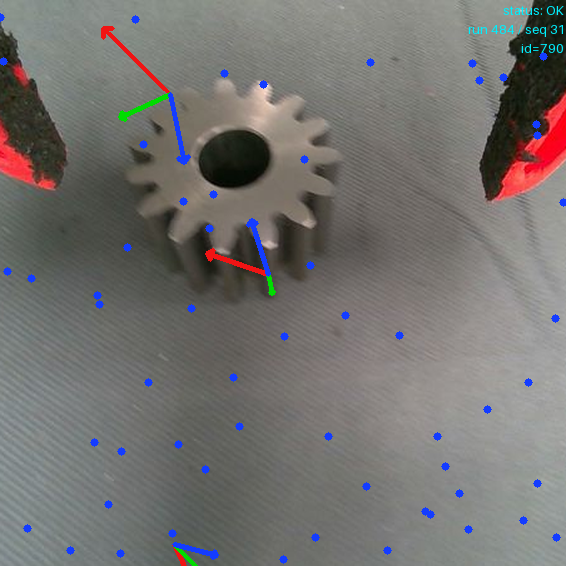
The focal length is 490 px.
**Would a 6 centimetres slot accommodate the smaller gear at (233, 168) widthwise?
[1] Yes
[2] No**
1

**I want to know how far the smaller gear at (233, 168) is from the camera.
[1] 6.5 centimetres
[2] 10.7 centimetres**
2

